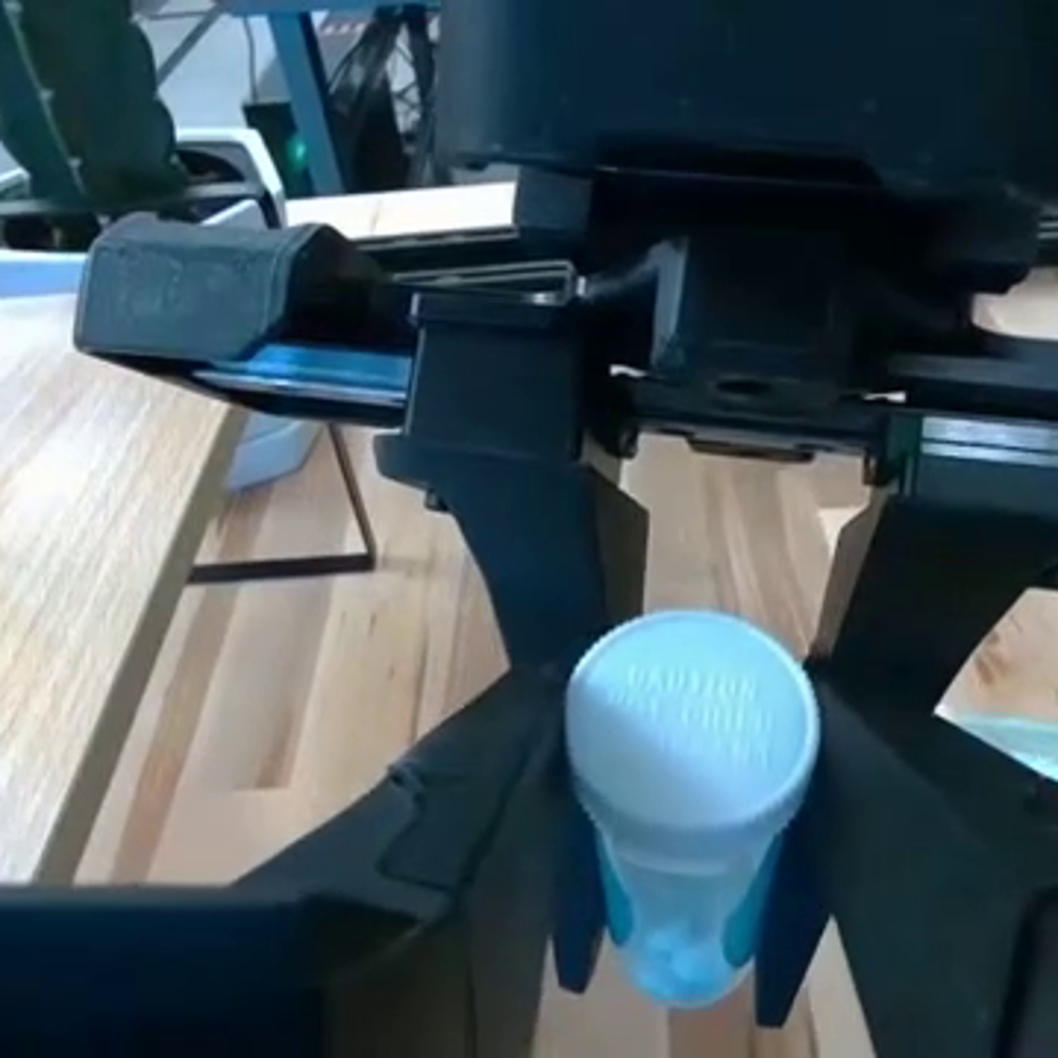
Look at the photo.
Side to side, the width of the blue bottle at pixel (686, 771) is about 0.8 in.
